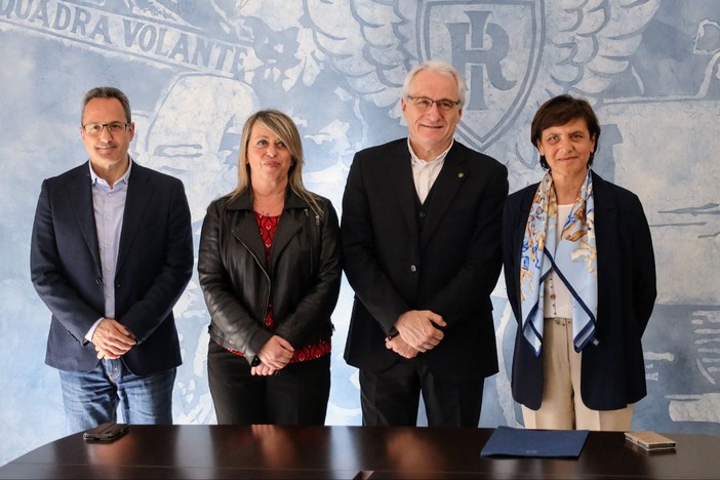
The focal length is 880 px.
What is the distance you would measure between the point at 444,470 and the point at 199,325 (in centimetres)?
282

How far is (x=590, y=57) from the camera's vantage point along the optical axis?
14.2ft

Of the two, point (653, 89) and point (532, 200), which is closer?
point (532, 200)

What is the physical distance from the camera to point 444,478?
2.03 metres

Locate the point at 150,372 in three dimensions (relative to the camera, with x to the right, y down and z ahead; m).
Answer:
(-0.82, 0.52, 3.46)

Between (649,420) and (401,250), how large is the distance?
1877mm

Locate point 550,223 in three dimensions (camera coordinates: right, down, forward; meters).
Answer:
(0.66, -0.06, 3.07)

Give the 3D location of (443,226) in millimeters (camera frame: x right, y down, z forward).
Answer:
(314, -52, 3309)

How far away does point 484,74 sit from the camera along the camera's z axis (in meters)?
4.37

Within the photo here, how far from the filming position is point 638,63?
430 centimetres

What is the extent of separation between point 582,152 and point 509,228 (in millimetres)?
382

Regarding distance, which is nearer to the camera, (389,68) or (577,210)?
(577,210)

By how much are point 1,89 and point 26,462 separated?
3.02 metres

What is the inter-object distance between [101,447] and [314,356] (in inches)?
40.4

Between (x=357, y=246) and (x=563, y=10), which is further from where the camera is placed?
(x=563, y=10)

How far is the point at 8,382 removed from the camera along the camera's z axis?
4789mm

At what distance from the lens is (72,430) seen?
138 inches

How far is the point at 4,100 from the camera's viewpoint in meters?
4.72

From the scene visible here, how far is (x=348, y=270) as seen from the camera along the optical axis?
3.34m

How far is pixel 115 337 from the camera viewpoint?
10.9 ft

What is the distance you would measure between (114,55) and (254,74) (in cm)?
77
